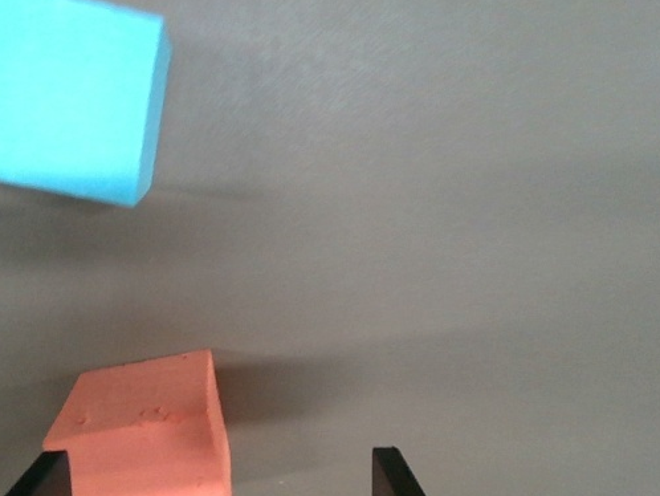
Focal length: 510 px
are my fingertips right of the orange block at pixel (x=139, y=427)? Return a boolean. true
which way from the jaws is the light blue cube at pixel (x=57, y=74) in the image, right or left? left
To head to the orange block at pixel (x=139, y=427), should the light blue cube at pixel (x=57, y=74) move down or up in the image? down
